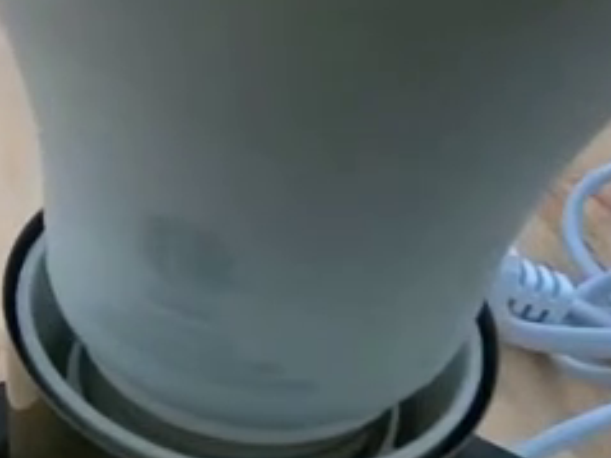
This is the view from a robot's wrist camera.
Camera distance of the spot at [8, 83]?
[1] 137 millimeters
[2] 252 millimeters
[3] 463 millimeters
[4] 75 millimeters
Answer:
2
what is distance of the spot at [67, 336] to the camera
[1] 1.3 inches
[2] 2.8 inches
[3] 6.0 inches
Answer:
2
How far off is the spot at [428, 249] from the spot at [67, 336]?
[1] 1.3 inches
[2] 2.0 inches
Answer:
1
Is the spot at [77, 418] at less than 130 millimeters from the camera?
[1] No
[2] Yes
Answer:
2
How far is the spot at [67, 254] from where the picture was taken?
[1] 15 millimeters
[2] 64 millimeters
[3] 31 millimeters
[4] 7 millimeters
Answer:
2
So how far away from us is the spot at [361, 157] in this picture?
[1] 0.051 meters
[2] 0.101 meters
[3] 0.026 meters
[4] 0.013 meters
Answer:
1
